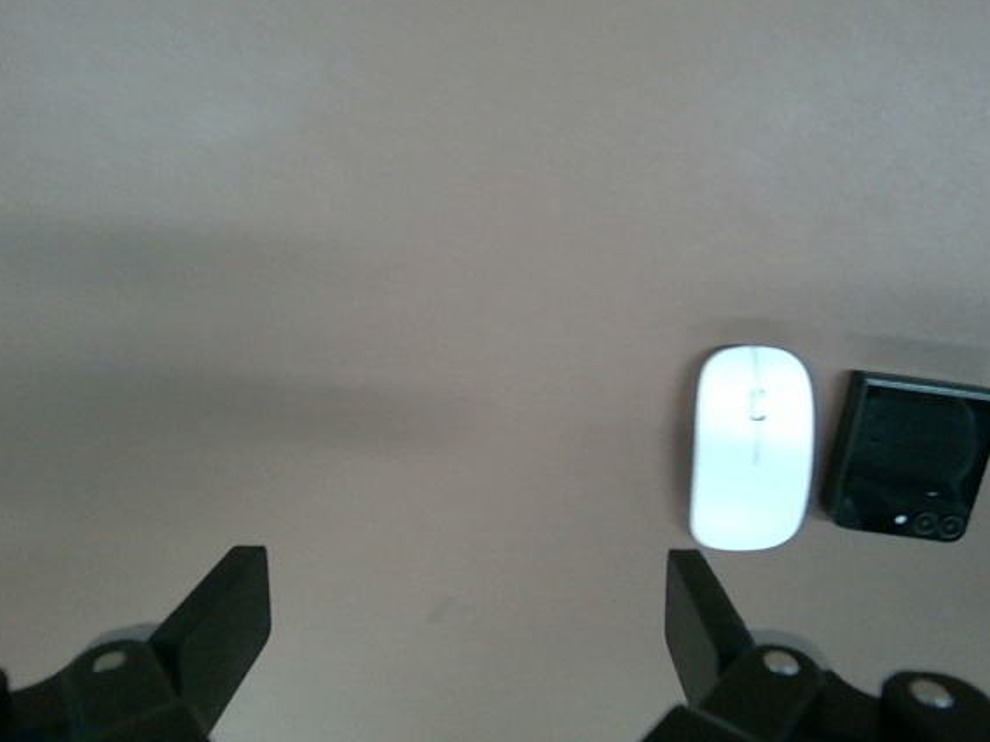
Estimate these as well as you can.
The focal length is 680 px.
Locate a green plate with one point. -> I can't answer that: there isn't a green plate in the photo.
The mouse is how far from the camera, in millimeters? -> 333 millimeters from the camera.
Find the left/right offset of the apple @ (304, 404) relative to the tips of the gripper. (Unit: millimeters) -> No apple in view, so I can't say.
